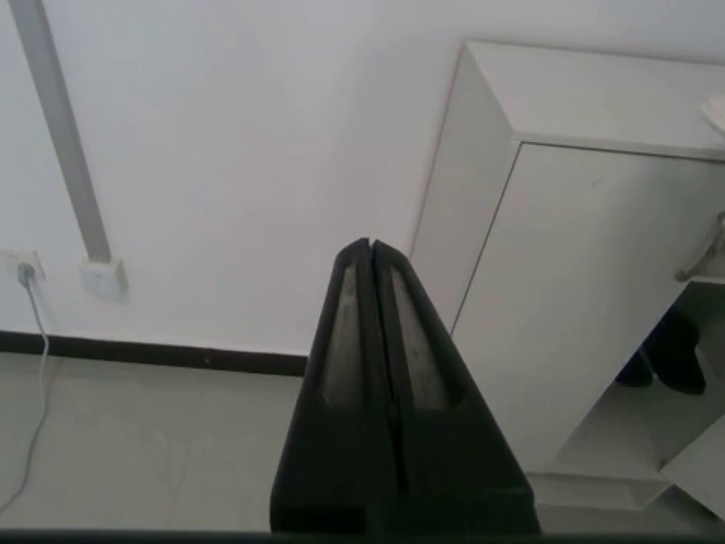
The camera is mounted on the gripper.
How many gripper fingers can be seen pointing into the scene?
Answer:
Two gripper fingers can be seen.
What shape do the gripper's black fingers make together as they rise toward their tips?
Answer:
A tapering wedge
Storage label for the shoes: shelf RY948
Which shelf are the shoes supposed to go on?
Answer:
Shelf RY948
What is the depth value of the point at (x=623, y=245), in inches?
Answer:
20.3 inches
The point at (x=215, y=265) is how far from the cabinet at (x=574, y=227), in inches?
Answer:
24.0 inches
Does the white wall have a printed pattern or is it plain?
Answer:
The wall is plain, with no printed pattern on it.
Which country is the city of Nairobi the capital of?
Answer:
Nairobi is the capital of Kenya.
